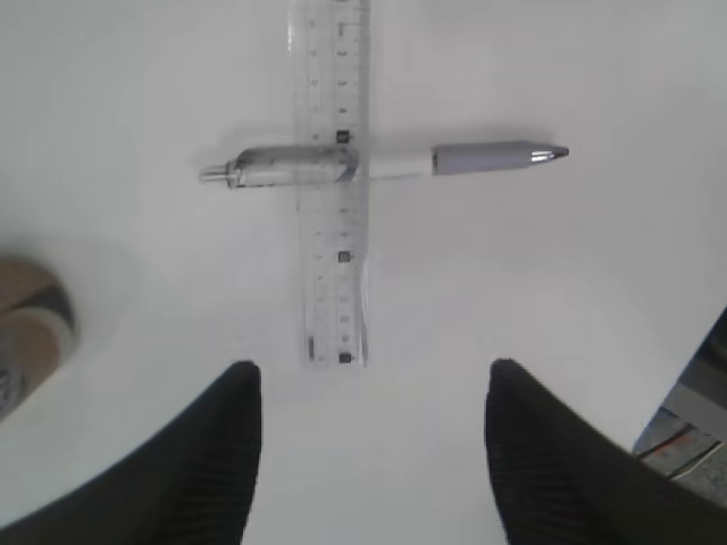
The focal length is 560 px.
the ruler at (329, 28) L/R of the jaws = left
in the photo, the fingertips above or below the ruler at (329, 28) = below
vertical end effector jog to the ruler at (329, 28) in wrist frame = up: 7.6 cm
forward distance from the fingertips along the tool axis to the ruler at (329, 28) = 13.0 cm
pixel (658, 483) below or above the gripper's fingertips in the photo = below
